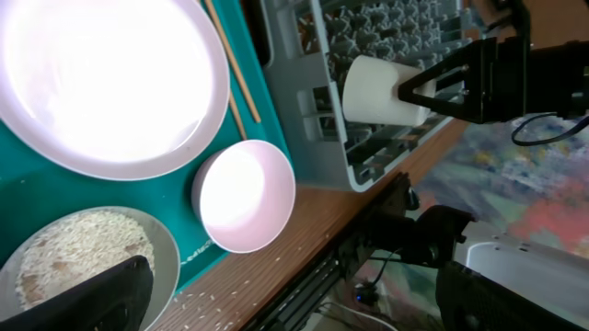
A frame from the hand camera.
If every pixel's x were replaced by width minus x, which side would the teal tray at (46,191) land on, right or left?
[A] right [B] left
A
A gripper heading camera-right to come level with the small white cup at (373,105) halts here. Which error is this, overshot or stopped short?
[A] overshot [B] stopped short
B
